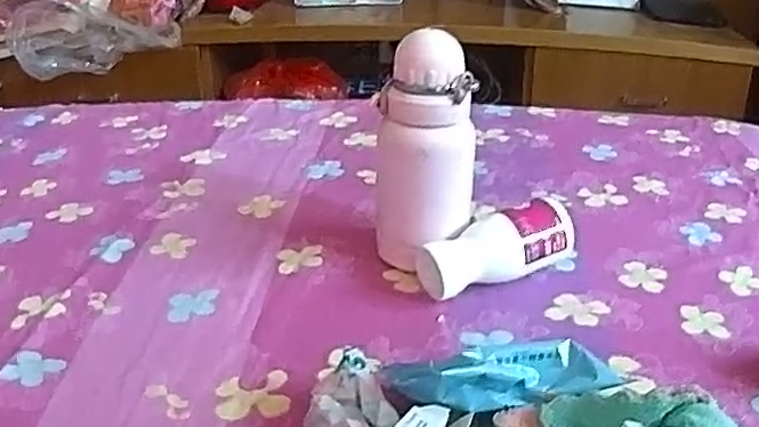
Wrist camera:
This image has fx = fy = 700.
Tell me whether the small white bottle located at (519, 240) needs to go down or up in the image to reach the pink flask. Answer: Up.
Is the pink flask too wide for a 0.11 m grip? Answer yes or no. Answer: No.
